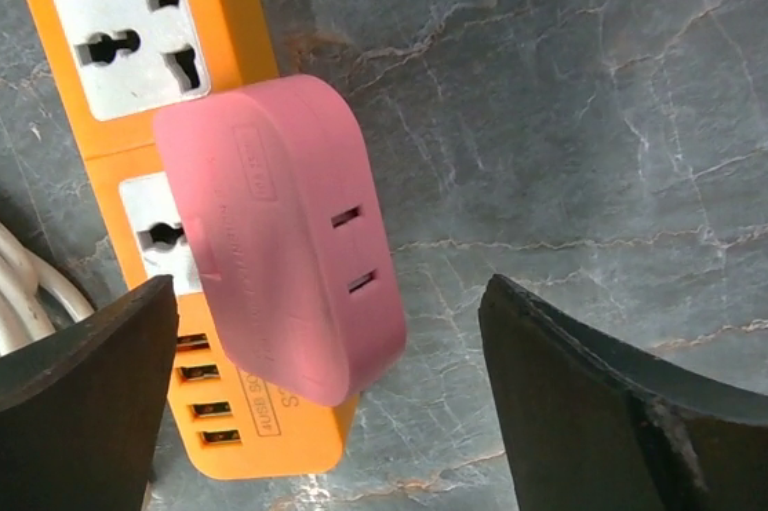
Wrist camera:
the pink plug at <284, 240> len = 6.9 cm.
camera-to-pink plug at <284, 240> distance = 12.1 cm.
